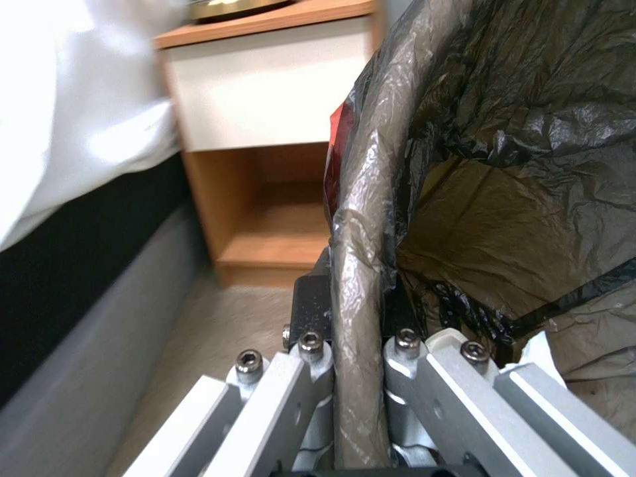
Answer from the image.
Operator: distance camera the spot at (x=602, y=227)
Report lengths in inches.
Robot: The camera is 7.8 in from the spot at (x=602, y=227).
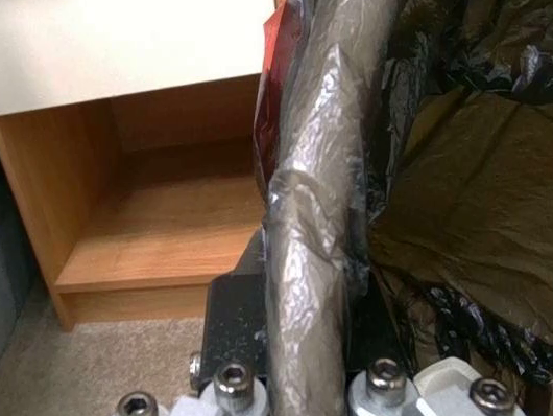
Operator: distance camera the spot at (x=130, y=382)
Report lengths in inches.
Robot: The camera is 26.1 in from the spot at (x=130, y=382).
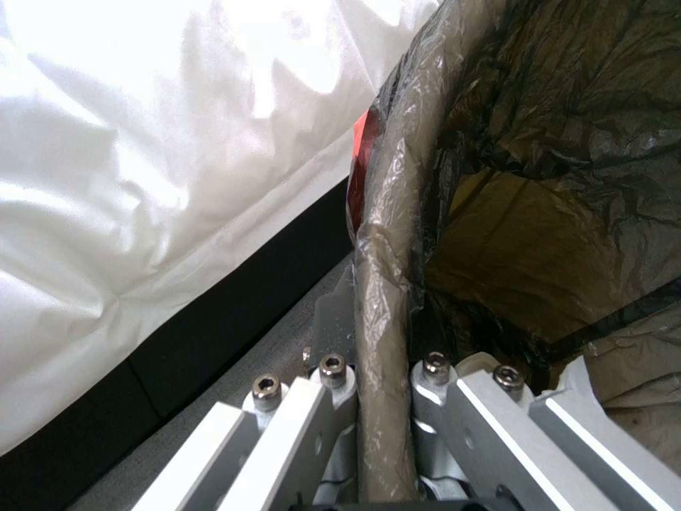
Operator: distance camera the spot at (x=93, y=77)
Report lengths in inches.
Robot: The camera is 7.2 in from the spot at (x=93, y=77).
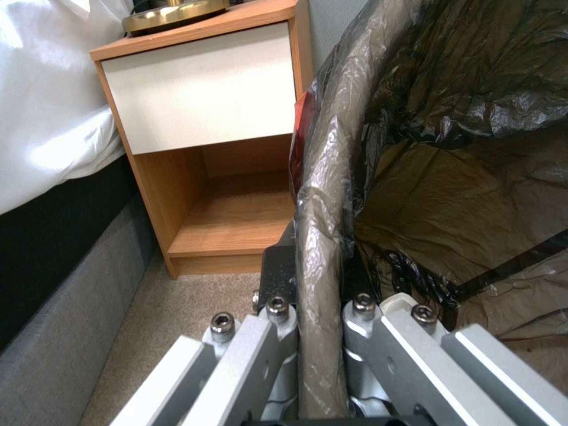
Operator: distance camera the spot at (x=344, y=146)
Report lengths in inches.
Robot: The camera is 4.2 in from the spot at (x=344, y=146).
